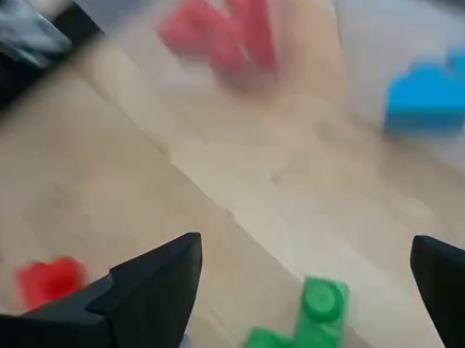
Prompt: Which side edge, right or left, would the small blue block @ <430, 97> leave the frame through if it took the shortest horizontal path out?
A: right B: left
Response: A

Prompt: Moving sideways, through which edge could the green block @ <318, 333> leave the frame after the shorter trip: right or left?
A: left B: right
Response: B

Prompt: With image x growing to the right, if the target is the green block @ <318, 333> and the gripper is at the small blue block @ <430, 97>, is the error (target x minus gripper x) negative or positive?
A: positive B: negative
Response: B

